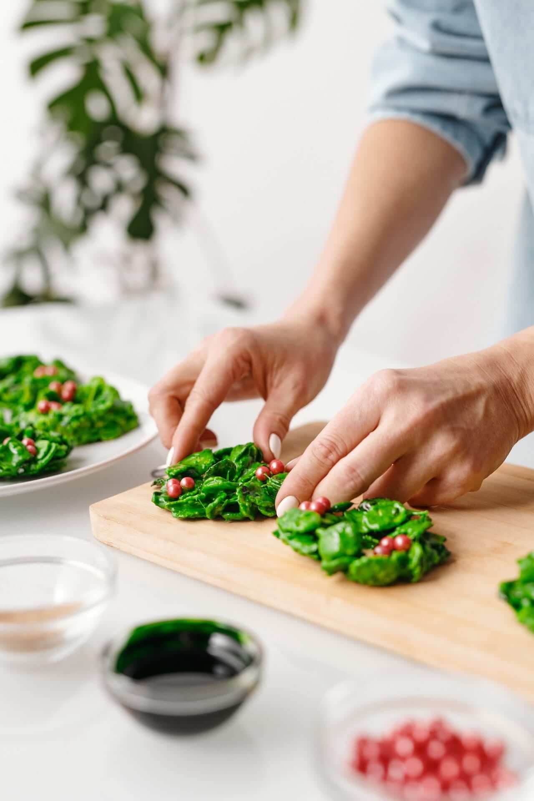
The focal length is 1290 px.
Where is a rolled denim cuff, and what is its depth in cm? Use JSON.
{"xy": [454, 138], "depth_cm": 85.7}
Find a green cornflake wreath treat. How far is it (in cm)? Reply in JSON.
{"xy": [364, 534], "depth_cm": 62.6}
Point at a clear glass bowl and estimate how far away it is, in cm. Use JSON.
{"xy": [182, 673], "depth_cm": 52.4}
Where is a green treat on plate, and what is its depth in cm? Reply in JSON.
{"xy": [86, 416], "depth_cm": 77.0}
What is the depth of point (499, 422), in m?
0.67
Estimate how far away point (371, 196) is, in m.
0.83
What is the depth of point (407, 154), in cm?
84.5
